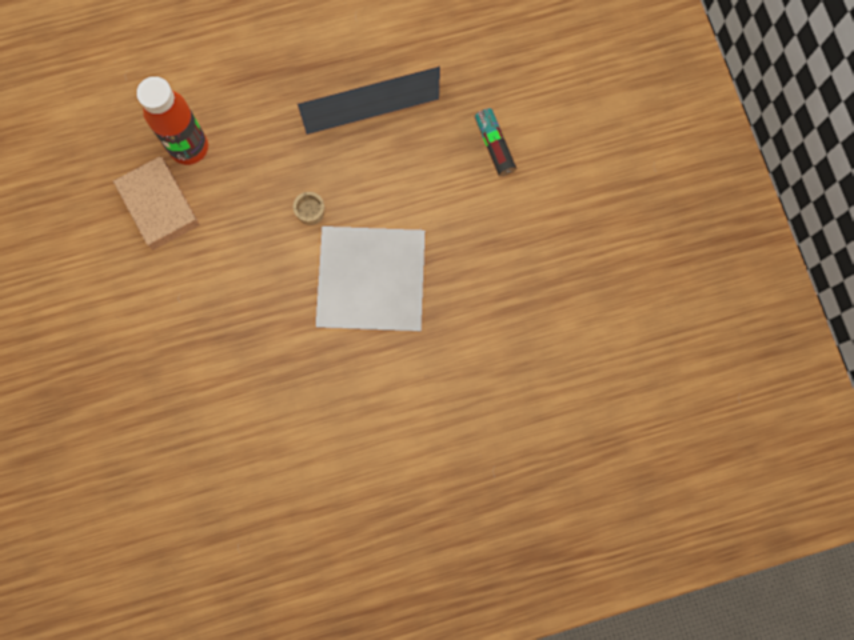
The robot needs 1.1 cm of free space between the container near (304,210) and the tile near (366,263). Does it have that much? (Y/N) N
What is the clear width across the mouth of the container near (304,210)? roughly 2.5 cm
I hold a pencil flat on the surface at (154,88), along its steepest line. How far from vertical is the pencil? roughly 90°
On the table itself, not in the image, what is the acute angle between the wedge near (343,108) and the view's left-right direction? roughly 16°
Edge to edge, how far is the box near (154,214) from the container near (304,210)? roughly 9.9 cm
